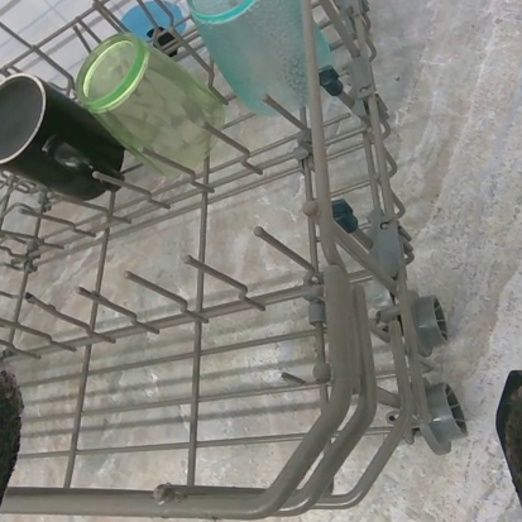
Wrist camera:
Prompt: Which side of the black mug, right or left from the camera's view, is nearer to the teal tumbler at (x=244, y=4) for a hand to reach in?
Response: right

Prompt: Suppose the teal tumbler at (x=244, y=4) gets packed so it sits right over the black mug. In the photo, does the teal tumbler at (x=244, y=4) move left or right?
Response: left

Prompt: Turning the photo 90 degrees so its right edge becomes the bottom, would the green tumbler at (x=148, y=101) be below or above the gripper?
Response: above

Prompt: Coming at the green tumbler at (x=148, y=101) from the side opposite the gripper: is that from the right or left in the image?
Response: left

